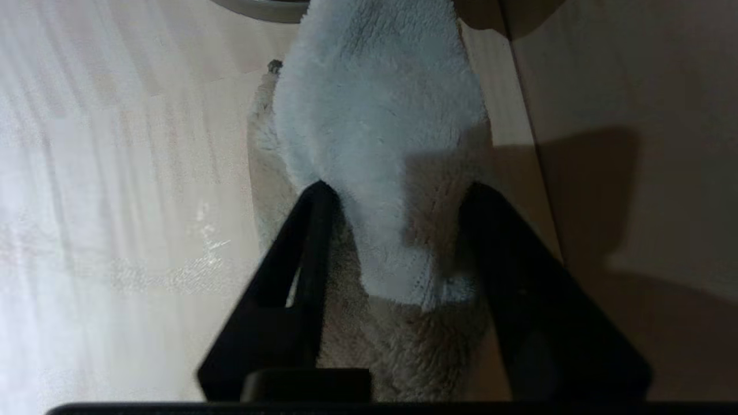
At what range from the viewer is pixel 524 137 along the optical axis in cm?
17.6

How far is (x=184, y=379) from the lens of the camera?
0.18 metres

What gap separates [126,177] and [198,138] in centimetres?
3.9

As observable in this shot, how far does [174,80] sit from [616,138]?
0.19m

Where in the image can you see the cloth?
[375, 132]

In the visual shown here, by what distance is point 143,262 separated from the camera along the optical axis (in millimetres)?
175

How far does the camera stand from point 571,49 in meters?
0.12

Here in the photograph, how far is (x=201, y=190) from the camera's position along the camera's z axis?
0.18 m

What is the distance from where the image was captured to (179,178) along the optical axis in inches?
6.93

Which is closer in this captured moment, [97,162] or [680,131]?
[680,131]

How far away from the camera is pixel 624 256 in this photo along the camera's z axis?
0.13 meters

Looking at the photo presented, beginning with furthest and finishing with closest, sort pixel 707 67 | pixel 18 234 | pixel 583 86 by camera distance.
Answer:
pixel 18 234 → pixel 583 86 → pixel 707 67

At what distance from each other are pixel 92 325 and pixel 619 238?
22.9cm

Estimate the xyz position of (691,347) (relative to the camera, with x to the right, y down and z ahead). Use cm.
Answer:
(9.9, 4.3, 11.4)

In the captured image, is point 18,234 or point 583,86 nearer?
point 583,86

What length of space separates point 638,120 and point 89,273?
228mm

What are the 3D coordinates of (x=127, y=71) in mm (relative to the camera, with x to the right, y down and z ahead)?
(-116, -66, 176)

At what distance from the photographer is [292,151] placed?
5.20 inches
